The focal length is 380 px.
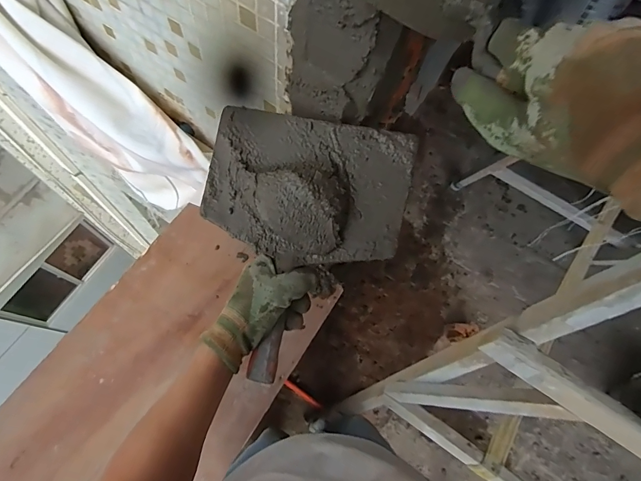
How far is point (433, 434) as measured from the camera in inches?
31.94

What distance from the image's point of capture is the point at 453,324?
4.695 feet

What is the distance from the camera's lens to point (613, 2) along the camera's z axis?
1.600m

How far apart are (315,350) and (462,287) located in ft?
2.085

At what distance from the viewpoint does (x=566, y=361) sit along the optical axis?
154.0cm

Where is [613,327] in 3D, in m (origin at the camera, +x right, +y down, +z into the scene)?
(1.093, 0.325, 1.485)

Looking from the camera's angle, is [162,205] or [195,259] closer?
[195,259]

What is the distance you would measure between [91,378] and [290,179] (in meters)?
0.657

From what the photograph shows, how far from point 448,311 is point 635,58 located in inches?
54.59

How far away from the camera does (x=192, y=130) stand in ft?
2.587

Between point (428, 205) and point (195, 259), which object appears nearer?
point (195, 259)

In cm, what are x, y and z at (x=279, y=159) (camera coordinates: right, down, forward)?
(-5.3, -10.2, 47.4)

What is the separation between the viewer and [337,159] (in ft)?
1.519

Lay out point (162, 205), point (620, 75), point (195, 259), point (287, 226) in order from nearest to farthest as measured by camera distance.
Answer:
point (620, 75)
point (287, 226)
point (195, 259)
point (162, 205)

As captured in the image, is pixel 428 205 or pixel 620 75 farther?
pixel 428 205

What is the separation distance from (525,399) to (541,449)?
1.047 metres

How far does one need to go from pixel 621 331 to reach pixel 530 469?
23.82 inches

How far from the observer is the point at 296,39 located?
0.415 metres

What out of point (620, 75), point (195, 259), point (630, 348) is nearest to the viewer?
point (620, 75)

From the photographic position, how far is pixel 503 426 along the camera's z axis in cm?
83.0

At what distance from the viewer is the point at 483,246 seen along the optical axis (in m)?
1.633

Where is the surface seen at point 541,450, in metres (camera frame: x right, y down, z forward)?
(0.780, 0.746, 1.392)

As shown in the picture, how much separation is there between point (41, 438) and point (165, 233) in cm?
48.2
